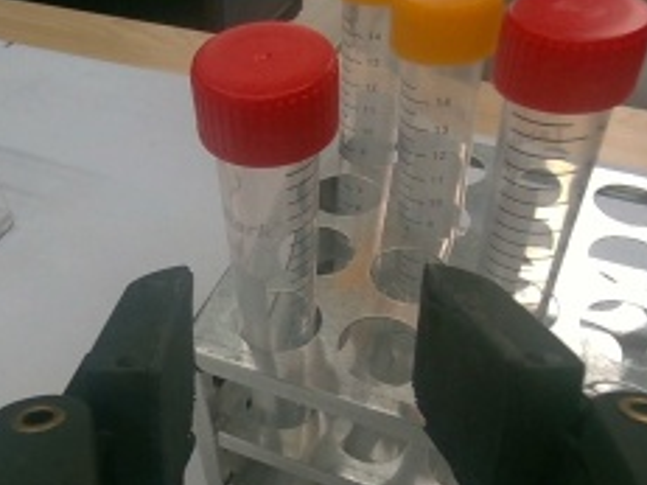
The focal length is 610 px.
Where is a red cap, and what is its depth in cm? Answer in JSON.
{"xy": [264, 63], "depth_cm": 8.3}
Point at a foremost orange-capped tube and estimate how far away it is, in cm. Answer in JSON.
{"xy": [446, 18], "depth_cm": 11.0}
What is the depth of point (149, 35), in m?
0.45
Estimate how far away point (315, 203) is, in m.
0.10
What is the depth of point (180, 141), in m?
0.32
